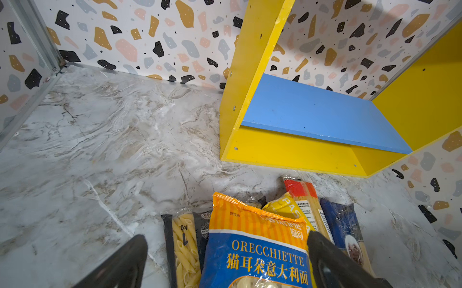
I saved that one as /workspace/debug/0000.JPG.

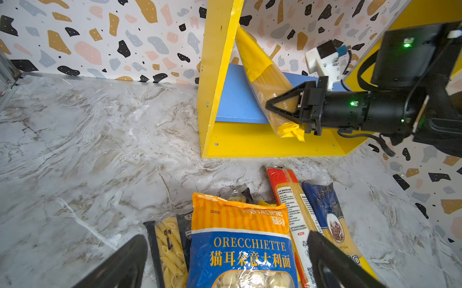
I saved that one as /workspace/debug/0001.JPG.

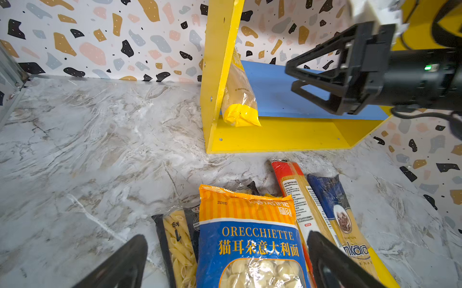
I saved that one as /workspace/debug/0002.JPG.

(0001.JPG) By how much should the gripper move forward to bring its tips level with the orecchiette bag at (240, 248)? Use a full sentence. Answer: The remaining forward travel before the fingers are even with the orecchiette bag at (240, 248) is 8.5 centimeters.
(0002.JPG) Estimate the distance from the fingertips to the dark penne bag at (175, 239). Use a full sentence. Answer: The dark penne bag at (175, 239) is located 21.2 centimeters from the end effector's fingertips.
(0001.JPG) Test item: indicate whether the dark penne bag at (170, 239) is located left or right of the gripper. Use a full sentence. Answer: In the photo, the dark penne bag at (170, 239) is found to the left of the gripper.
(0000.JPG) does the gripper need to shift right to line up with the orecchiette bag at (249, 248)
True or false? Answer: True.
